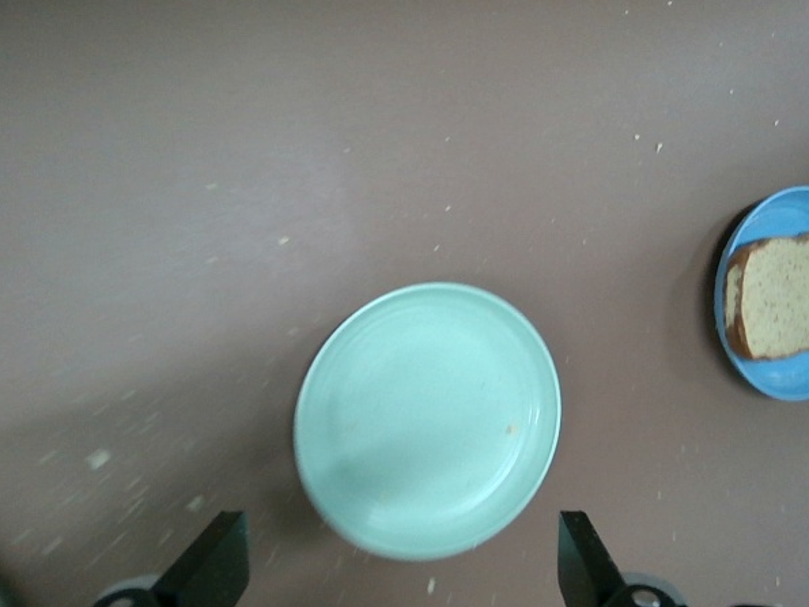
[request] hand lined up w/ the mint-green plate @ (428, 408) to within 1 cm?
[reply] no
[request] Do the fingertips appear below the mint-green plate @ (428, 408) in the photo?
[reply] Yes.
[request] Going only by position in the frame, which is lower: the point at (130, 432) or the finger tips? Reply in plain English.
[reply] The finger tips are lower in the frame.
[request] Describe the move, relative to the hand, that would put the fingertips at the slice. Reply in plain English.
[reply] 30.2 cm right, 6.6 cm up and 29.7 cm forward in the hand's frame.
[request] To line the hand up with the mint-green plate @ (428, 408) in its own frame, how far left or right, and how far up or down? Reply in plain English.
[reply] The in-plane displacement from the gripper axis to the mint-green plate @ (428, 408) amounts to 0.3 cm right and 2.2 cm down.
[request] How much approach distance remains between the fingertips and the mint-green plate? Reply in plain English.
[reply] About 22.8 cm along the axis.
